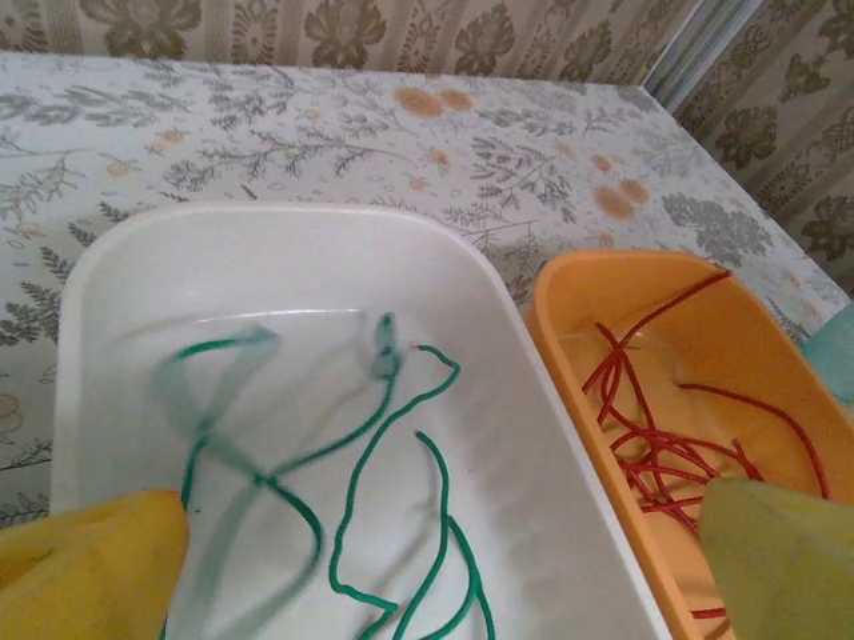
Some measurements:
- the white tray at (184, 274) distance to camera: 20.8 cm.
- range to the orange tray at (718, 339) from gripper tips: 28.1 cm.
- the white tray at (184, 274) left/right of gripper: Left.
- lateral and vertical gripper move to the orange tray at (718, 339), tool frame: Right by 17.2 cm; down by 7.6 cm.
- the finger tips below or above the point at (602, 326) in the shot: Below.
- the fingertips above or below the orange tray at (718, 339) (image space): Below.
